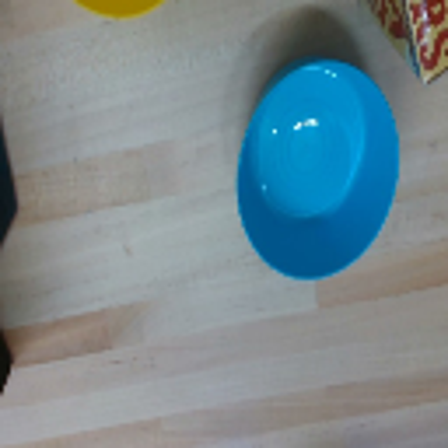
For a two-finger grasp, how wide is the blue bowl near <320, 166> (m)? Just the number.
Answer:
0.118
What distance separates the blue bowl near <320, 166> from the camera (m)? Just the number.
Answer:
0.354
